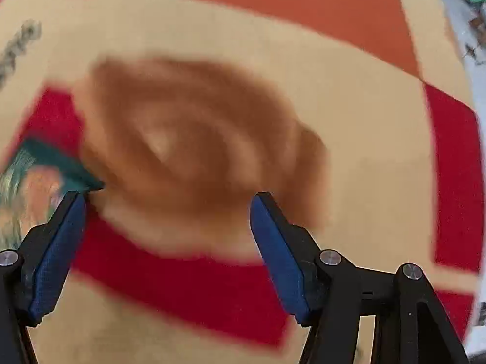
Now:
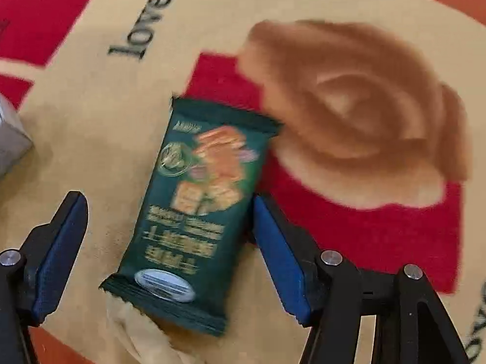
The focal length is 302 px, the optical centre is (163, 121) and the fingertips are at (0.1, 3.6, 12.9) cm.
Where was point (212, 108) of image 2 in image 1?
[42, 140]
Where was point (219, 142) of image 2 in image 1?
[38, 175]
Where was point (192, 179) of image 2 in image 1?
[10, 210]
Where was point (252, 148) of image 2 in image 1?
[66, 183]
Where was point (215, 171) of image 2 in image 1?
[29, 204]
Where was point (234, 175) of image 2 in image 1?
[42, 211]
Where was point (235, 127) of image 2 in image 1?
[56, 161]
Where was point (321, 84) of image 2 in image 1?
[149, 123]
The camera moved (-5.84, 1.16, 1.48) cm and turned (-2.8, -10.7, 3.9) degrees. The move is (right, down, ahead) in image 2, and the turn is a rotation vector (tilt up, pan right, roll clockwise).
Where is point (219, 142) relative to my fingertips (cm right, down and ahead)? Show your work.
Same point in image 1: (38, 175)
Lens distortion: too large to triangulate
Depth by eye: about 12.2 cm
Right of the camera = (x - centre x) * depth / focal length = (219 - 163) * 12.2 / 302 = 2.3 cm
Down from the camera = (y - centre y) * depth / focal length = (142 - 121) * 12.2 / 302 = 0.8 cm
Offset = (right, down, depth) - fingertips = (2.3, 0.8, 12.2) - (0.1, 3.6, 12.9) = (2.2, -2.8, -0.7) cm
Between the fingers? no
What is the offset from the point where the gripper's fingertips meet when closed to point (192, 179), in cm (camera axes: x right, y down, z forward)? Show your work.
Same point in image 1: (10, 210)
Lens distortion: too large to triangulate
Depth by eye: about 11.8 cm
Right of the camera = (x - centre x) * depth / focal length = (192 - 163) * 11.8 / 302 = 1.1 cm
Down from the camera = (y - centre y) * depth / focal length = (179 - 121) * 11.8 / 302 = 2.3 cm
Offset = (right, down, depth) - fingertips = (1.1, 2.3, 11.8) - (0.1, 3.6, 12.9) = (1.0, -1.3, -1.1) cm
Between the fingers? maybe
